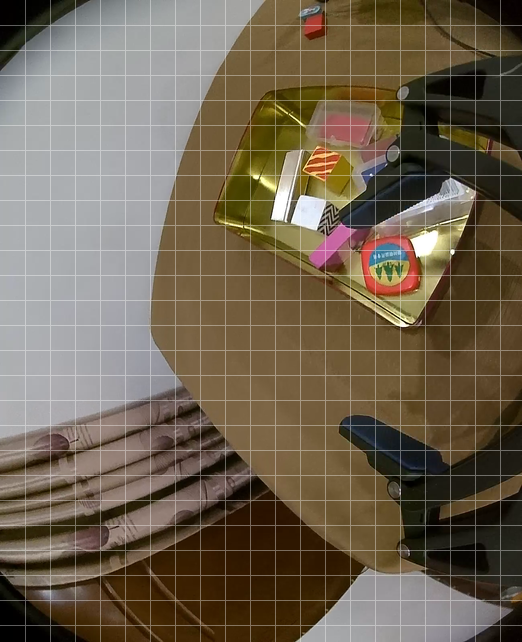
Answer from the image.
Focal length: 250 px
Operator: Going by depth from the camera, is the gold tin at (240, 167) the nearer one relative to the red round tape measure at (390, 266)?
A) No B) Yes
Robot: A
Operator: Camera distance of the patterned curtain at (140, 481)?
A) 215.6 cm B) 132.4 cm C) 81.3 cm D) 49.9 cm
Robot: D
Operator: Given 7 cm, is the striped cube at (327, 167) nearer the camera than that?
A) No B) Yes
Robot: A
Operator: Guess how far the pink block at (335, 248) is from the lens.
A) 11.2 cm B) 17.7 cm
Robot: B
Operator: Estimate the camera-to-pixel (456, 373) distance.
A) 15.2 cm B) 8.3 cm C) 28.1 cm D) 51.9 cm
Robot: A
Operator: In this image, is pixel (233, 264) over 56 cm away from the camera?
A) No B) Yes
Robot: A
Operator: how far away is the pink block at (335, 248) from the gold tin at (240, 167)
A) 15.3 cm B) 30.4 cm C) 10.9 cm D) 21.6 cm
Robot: A
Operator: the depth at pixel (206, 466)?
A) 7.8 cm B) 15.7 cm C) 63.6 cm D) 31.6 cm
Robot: C
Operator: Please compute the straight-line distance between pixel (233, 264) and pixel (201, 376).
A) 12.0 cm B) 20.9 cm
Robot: B
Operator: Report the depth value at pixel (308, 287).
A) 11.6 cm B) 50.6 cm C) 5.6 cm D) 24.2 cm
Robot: D
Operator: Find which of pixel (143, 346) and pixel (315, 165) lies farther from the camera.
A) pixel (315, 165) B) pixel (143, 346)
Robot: B
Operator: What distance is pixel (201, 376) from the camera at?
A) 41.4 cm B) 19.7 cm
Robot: A
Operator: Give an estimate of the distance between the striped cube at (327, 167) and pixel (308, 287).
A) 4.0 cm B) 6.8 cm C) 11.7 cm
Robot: C
